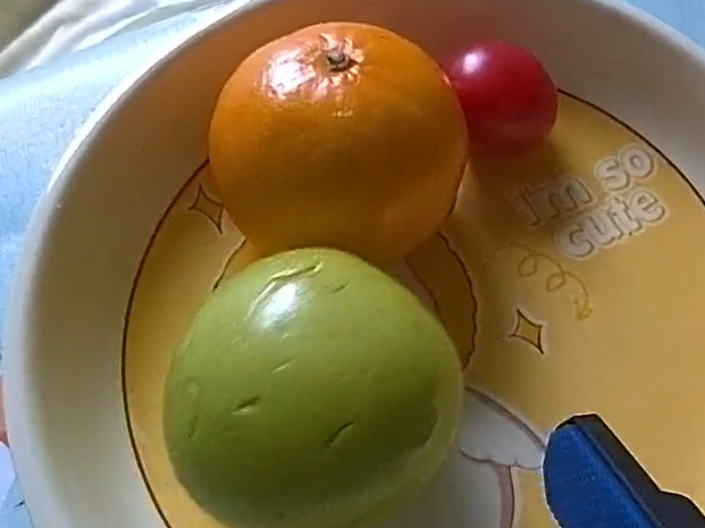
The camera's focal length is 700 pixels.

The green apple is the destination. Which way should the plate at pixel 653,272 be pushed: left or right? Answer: left
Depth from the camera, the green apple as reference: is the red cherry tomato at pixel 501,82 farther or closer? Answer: farther
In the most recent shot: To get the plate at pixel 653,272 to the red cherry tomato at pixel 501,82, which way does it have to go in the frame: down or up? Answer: up
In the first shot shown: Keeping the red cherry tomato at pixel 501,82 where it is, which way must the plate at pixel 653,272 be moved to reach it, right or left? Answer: left
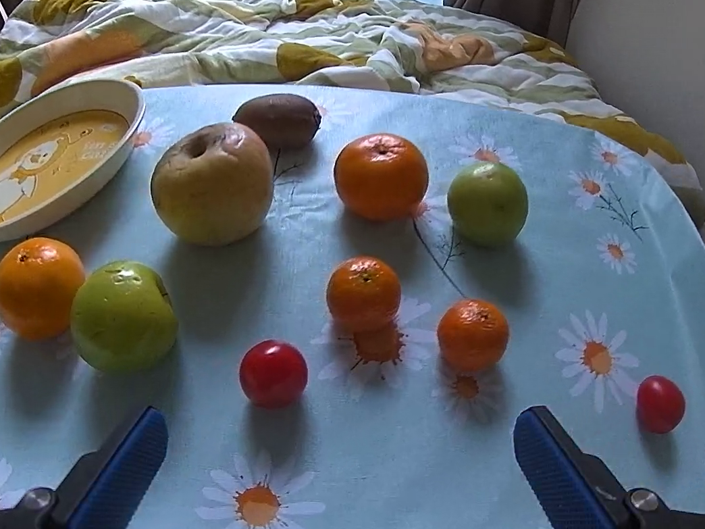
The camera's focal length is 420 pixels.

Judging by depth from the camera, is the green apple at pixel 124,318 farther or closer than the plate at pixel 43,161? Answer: closer
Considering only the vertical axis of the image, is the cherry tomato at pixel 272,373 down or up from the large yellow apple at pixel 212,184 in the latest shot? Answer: down
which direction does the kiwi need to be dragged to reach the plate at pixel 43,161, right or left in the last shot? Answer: left
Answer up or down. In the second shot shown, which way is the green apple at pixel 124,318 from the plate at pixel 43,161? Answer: down
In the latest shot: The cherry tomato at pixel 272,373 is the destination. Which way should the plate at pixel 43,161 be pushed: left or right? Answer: right
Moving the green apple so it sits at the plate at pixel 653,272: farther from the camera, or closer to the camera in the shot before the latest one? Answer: farther
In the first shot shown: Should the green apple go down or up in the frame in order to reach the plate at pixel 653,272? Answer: up
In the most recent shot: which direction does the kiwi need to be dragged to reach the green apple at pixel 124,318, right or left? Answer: left
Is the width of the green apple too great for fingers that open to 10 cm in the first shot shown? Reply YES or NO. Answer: NO
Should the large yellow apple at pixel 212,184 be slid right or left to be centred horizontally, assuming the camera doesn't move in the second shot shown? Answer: right
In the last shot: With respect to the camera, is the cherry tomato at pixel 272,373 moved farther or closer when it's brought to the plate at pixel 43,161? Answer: farther
